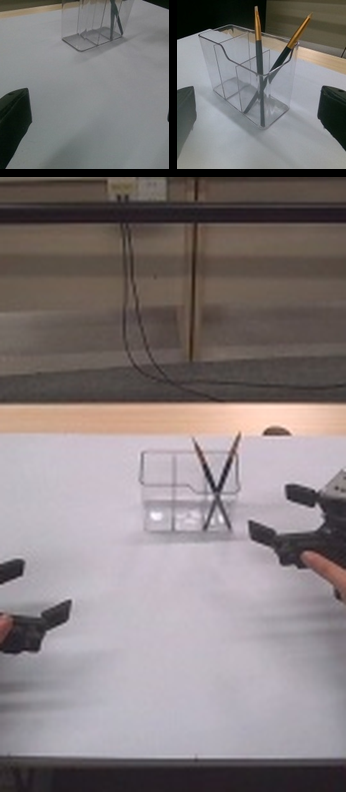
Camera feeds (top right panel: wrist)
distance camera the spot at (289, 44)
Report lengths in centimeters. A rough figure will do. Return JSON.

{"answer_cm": 17}

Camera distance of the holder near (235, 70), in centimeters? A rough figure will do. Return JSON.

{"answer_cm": 18}

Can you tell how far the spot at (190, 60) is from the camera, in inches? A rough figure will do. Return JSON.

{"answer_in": 14}

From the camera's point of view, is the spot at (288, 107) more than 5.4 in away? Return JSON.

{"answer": true}

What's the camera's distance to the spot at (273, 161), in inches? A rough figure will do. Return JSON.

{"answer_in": 7}

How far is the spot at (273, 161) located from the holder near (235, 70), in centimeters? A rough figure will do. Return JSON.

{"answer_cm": 11}

